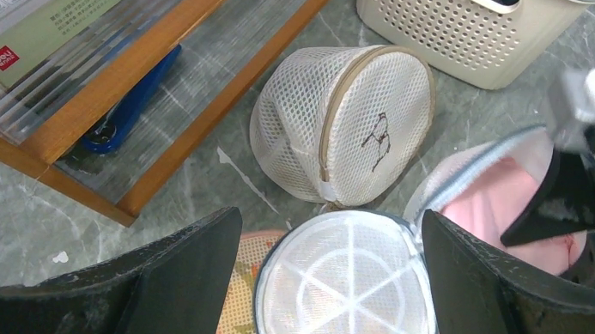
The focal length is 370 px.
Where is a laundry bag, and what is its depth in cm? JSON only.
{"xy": [343, 114], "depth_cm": 28.9}
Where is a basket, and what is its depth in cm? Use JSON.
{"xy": [476, 18], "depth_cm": 38.5}
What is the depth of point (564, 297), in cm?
6.6
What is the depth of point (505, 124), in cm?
47.4
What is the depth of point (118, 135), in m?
0.382
